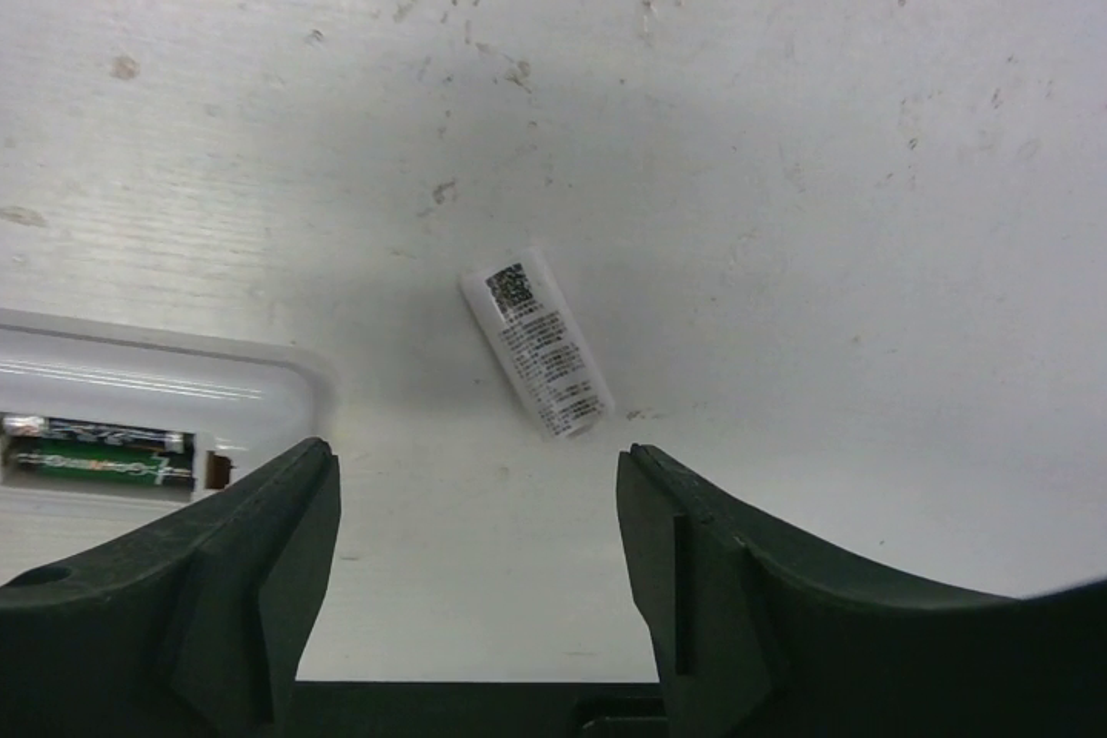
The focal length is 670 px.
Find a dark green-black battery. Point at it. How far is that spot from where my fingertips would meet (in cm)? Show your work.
Where the fingertips would meet: pixel (476, 450), depth ~ 14.9 cm
Dark green-black battery: pixel (45, 457), depth ~ 16.6 cm
Forward = object depth - fingertip depth = 16.6 - 14.9 = 1.7 cm
Right of the fingertips ~ -10.9 cm
Down from the fingertips ~ 0.4 cm
Total distance = sqrt(forward**2 + right**2 + down**2) = sqrt(1.7**2 + (-10.9)**2 + 0.4**2) = 11.0 cm
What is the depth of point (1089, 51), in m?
0.18
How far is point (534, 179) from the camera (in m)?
0.17
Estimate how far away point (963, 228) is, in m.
0.20
